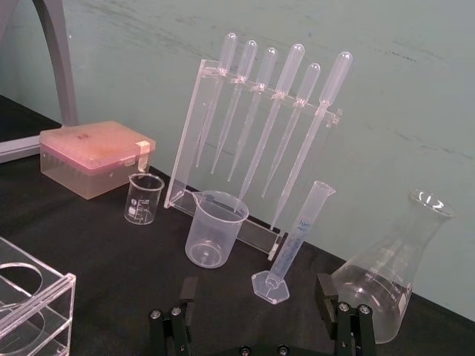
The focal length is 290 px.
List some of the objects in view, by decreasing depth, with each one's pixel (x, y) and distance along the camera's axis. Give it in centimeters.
clear acrylic rack: [217, 91], 34.9 cm
clear acrylic pipette stand: [208, 94], 33.7 cm
pink plastic box: [91, 160], 32.5 cm
clear plastic beaker: [219, 216], 32.2 cm
plastic transfer pipette: [246, 63], 32.1 cm
clear plastic beaker: [145, 189], 31.5 cm
plastic transfer pipette: [271, 285], 31.3 cm
plastic transfer pipette: [228, 47], 31.1 cm
plastic transfer pipette: [269, 60], 30.2 cm
plastic transfer pipette: [310, 78], 29.6 cm
plastic transfer pipette: [296, 53], 28.4 cm
glass erlenmeyer flask: [381, 277], 28.1 cm
plastic transfer pipette: [338, 74], 28.0 cm

